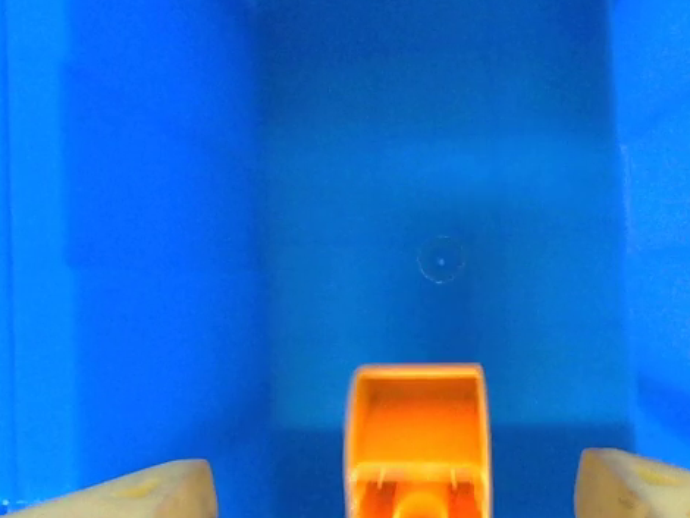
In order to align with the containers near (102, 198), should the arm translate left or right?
The side of the gripper that the containers near (102, 198) is on is the left.
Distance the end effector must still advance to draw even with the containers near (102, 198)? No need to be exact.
Only counting the approach direction, the containers near (102, 198) is forward of the fingertip plane by 3 cm.
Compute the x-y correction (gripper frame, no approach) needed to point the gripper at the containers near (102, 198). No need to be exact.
Aligning the claw with the containers near (102, 198) in the end effector's frame takes 6 cm left and 4 cm up.
